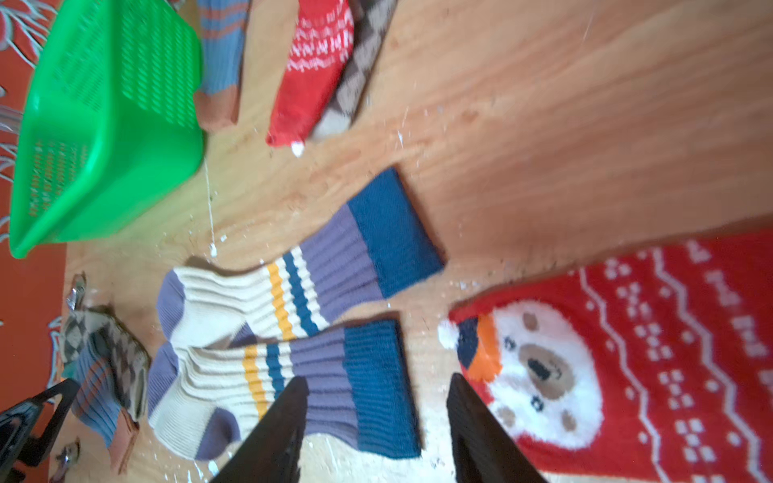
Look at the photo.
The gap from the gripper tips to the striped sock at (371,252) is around 10.0 cm.
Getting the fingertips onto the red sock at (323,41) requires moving 4.7 cm to the left, 12.2 cm up and 19.7 cm forward.
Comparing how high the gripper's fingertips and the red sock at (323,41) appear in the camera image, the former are lower.
